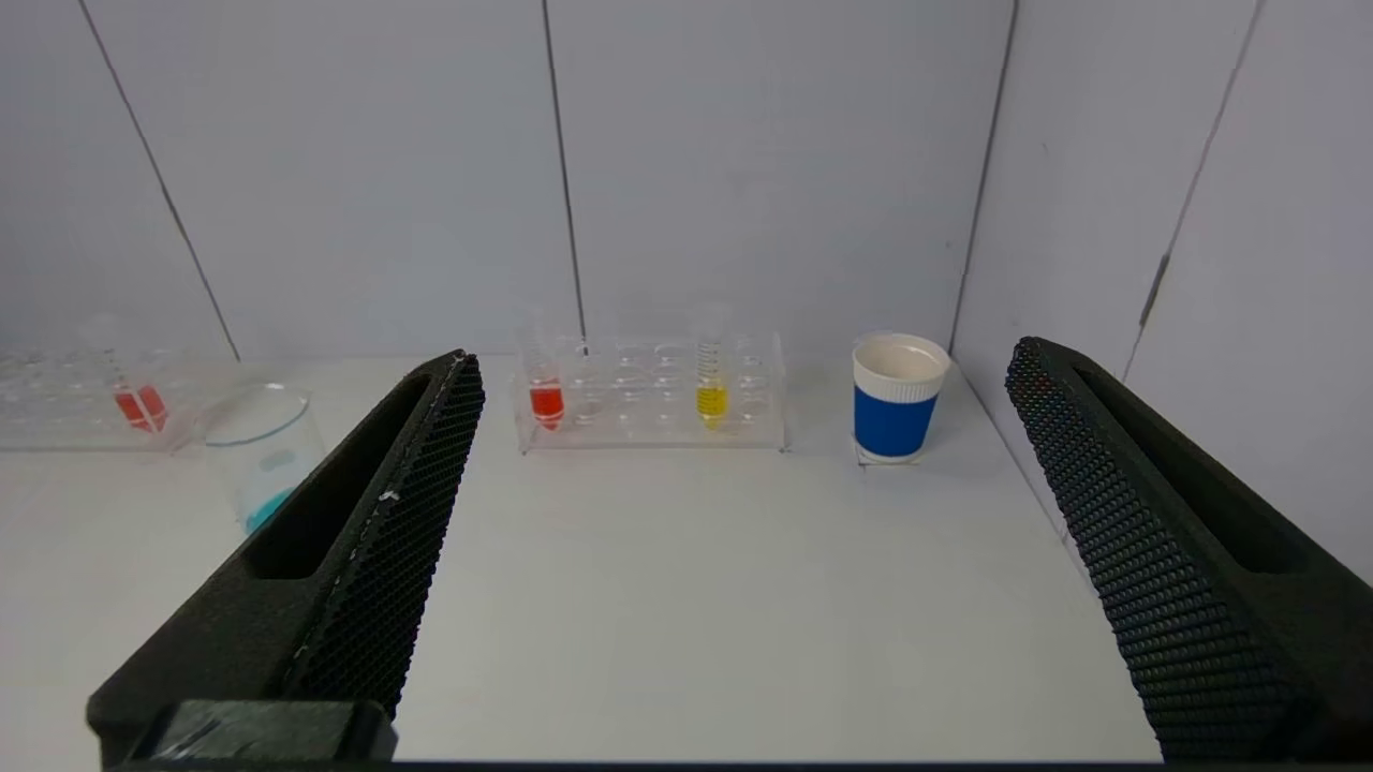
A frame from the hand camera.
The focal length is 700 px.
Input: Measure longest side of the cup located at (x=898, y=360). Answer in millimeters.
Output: 108 mm
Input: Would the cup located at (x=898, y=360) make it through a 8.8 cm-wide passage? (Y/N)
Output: Y
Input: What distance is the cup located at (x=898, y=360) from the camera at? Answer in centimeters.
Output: 59.1 cm
